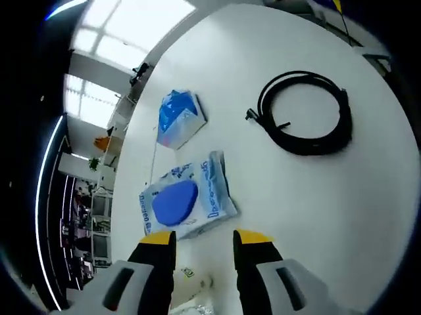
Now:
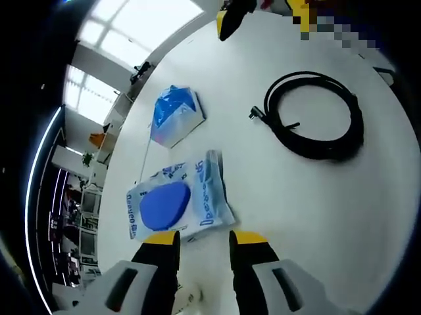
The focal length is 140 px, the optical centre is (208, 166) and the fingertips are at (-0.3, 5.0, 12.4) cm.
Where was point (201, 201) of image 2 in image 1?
[207, 197]
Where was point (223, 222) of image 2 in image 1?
[226, 213]
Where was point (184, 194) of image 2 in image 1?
[192, 191]
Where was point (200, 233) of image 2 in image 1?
[207, 225]
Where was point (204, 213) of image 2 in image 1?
[211, 207]
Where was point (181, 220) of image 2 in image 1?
[191, 214]
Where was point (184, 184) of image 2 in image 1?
[192, 182]
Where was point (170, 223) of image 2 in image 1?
[181, 218]
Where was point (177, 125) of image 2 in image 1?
[181, 129]
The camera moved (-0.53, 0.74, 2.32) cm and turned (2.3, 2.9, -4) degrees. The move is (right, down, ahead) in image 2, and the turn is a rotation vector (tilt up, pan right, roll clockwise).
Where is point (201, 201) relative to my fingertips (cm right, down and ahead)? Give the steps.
In image 1: (207, 197)
Lens distortion: small
With the camera's turn undone = (207, 197) rotated by (-2.3, -2.9, 4) degrees = (197, 203)
Disparity in x = 197 - 201 = -4 px, too small to triangulate
Estimated depth ≈ 16.8 cm
Right of the camera = (x - centre x) * depth / focal length = (201 - 208) * 16.8 / 140 = -0.8 cm
Down from the camera = (y - centre y) * depth / focal length = (201 - 166) * 16.8 / 140 = 4.2 cm
Offset = (right, down, depth) - fingertips = (-0.8, 4.2, 16.8) - (-0.3, 5.0, 12.4) = (-0.5, -0.8, 4.4) cm
Between the fingers? no
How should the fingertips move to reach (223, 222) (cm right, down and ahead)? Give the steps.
In image 1: (226, 213)
Lens distortion: small
With the camera's turn undone = (226, 213) rotated by (-2.3, -2.9, 4) degrees = (216, 220)
Disparity in x = 216 - 223 = -7 px, too small to triangulate
Estimated depth ≈ 13.5 cm
Right of the camera ≈ 1.5 cm
Down from the camera ≈ 5.7 cm
Offset = (right, down, depth) - fingertips = (1.5, 5.7, 13.5) - (-0.3, 5.0, 12.4) = (1.8, 0.7, 1.1) cm
Between the fingers? maybe
